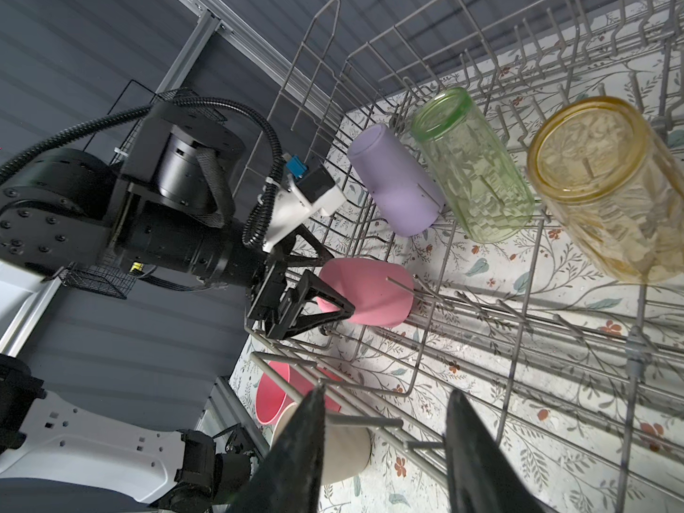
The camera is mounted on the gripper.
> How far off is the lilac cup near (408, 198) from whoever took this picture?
Around 15.6 inches.
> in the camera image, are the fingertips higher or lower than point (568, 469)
Higher.
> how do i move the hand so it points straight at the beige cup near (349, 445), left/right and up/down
Left by 1.8 inches, down by 11.5 inches.
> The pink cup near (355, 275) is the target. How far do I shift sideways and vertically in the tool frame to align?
Left by 1.5 inches, down by 4.7 inches.
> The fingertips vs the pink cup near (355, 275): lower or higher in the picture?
Lower.
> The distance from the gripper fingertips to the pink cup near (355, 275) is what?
Around 10.6 inches.
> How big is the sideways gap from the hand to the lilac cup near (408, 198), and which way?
Right by 0.9 inches.
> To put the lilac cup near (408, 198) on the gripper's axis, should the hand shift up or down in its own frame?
Down.
